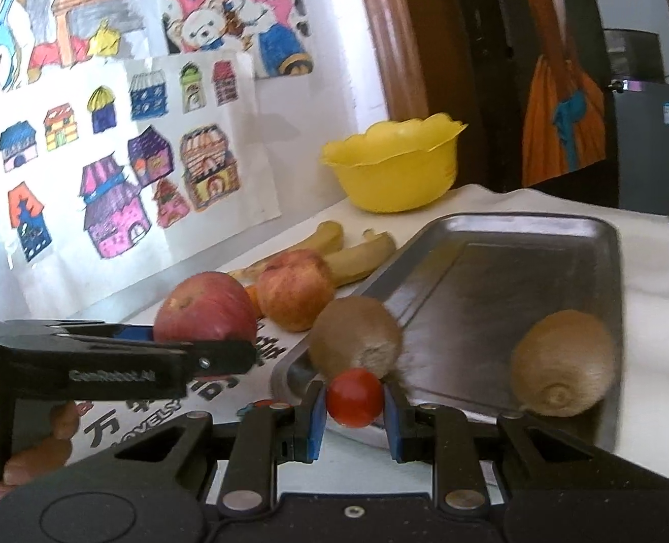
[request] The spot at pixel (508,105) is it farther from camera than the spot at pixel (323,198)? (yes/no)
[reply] Yes.
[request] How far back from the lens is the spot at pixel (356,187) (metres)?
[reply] Around 0.511 metres.
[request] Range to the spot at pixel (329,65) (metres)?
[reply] Around 0.594 metres.
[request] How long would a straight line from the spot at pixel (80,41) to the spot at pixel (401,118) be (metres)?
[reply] Around 0.504 metres.
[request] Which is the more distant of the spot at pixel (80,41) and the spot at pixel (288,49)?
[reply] The spot at pixel (288,49).
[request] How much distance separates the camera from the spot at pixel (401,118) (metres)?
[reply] Around 0.605 metres.
